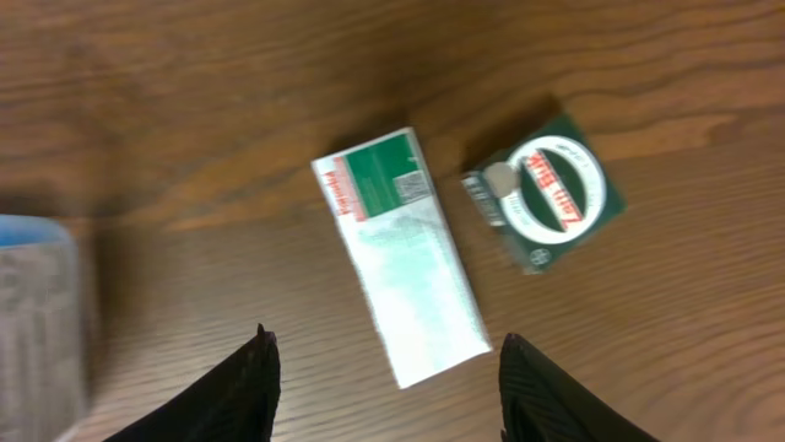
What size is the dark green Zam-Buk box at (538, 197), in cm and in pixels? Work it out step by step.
Real size ≈ 6.3 cm
Edges: (496, 228), (595, 157)
Size in the image = √((595 − 496)² + (228 − 157)²) = 122 px
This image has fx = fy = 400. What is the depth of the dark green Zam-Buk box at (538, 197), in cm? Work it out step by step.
Depth = focal length × real size / size in the image = 400 × 6.3 / 122 = 20.7 cm
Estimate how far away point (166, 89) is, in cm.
20.9
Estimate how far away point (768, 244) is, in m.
0.25
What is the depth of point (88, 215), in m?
0.20
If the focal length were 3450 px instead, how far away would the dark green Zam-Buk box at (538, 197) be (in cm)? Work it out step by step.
Depth = focal length × real size / size in the image = 3450 × 6.3 / 122 = 178.2 cm
